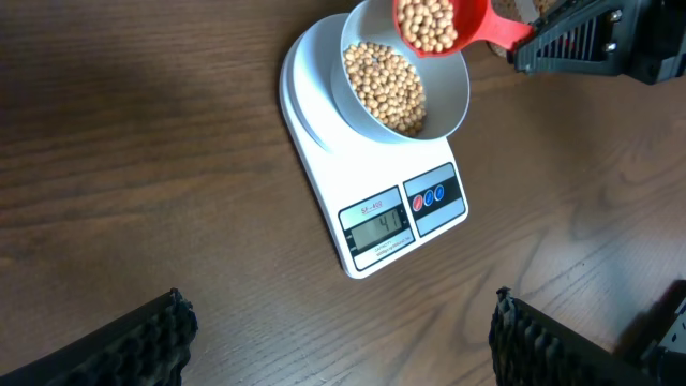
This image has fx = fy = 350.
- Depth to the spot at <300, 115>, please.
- ~28.4cm
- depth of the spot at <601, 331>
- ~45.2cm
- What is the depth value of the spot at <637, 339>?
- ~48.3cm
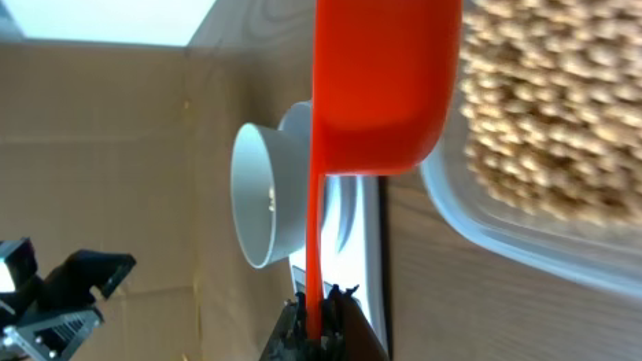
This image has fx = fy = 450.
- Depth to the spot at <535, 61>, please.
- ~15.7cm
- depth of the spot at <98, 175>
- ~104.4cm
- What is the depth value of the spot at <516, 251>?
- ~14.7cm
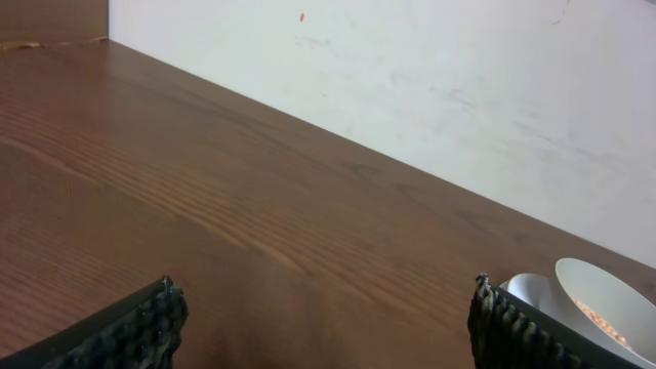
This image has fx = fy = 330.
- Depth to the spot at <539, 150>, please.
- ~56.7cm
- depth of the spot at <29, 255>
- ~24.8cm
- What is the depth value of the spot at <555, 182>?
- ~58.7cm
